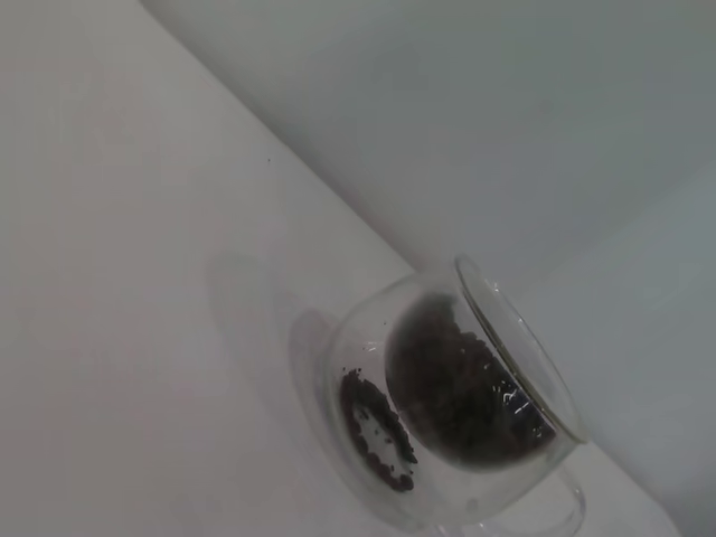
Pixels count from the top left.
Depth-wise, pixel (283, 250) or pixel (17, 197): which comes first?
Options: pixel (17, 197) | pixel (283, 250)
=> pixel (17, 197)
Depth-wise, pixel (139, 175) or pixel (160, 345): which comes first?
Options: pixel (139, 175) | pixel (160, 345)
=> pixel (160, 345)
Depth-wise, pixel (594, 55) or pixel (92, 38): which comes first?
Options: pixel (92, 38) | pixel (594, 55)
=> pixel (92, 38)
Less than 10 centimetres from the camera: is that where pixel (58, 308) is?
Options: Yes | No
=> No
How far apart are pixel (283, 250) and pixel (92, 38) in real space, point to point?
Options: 24.1 centimetres | 13.5 centimetres
=> 13.5 centimetres
